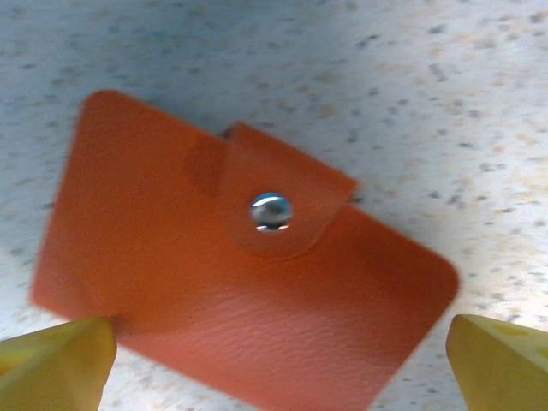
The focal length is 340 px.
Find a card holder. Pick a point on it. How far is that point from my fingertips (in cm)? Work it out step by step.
Where the fingertips would meet: pixel (280, 333), depth ≈ 9.3 cm
Card holder: pixel (240, 291), depth ≈ 9.9 cm
Ahead = object depth - fingertip depth = 9.9 - 9.3 = 0.6 cm
Right of the fingertips ≈ -1.2 cm
Down from the fingertips ≈ -1.0 cm
Straight-line distance = √(ahead² + right² + down²) = √(0.6² + (-1.2)² + (-1.0)²) = 1.7 cm
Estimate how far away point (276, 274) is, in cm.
9.7
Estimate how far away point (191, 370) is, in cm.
10.7
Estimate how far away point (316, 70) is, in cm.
9.0
